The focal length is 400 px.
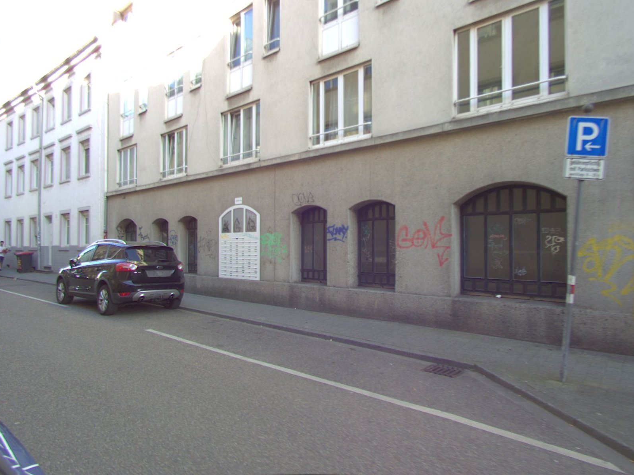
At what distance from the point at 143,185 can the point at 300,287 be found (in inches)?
323

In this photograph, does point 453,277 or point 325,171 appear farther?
point 325,171

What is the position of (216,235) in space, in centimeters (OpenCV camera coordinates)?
(-291, -6, 1139)

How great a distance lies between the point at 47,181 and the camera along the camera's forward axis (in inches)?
815

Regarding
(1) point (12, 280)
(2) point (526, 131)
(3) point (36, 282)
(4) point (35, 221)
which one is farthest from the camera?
(4) point (35, 221)

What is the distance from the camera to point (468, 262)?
7.22 m

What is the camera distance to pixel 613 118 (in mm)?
4259

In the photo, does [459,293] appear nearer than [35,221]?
Yes

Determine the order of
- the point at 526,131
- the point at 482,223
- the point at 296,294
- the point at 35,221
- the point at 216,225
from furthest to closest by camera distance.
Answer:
the point at 35,221, the point at 216,225, the point at 296,294, the point at 482,223, the point at 526,131

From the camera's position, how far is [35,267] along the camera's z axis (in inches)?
841

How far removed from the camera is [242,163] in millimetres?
10592

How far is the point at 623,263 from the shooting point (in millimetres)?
5442

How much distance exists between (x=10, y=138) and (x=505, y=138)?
96.0 feet

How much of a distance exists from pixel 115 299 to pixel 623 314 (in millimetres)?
9037

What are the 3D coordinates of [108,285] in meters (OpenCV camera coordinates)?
(-4.69, 1.05, 8.85)

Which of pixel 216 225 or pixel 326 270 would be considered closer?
pixel 326 270

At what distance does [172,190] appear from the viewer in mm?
12953

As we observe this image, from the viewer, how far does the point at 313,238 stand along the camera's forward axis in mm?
10168

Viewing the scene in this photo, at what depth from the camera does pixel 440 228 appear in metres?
7.10

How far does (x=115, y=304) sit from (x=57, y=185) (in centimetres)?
1446

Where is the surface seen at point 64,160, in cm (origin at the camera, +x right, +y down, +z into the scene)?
(-1250, -373, 1943)

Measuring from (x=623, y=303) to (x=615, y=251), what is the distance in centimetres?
69

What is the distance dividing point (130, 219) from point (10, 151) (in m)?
15.9
